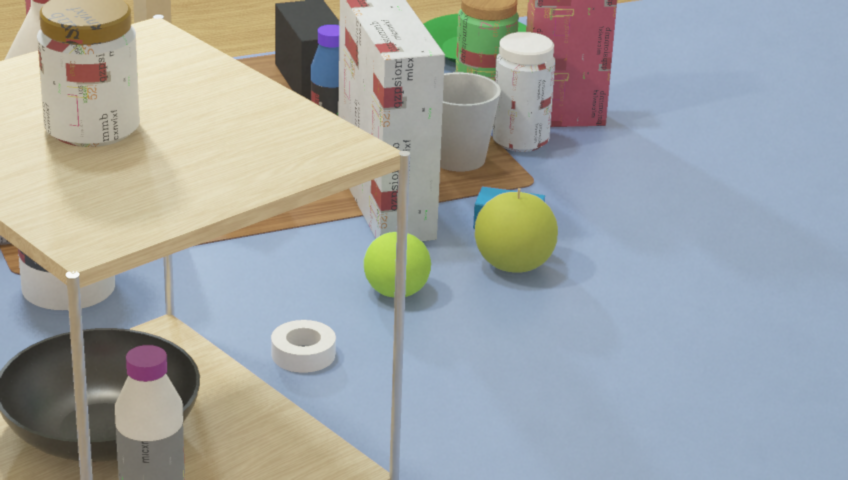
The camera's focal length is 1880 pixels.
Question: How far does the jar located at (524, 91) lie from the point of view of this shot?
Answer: 2.03m

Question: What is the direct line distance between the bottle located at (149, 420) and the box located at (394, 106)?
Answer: 0.51m

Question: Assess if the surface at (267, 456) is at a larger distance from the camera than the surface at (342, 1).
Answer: no

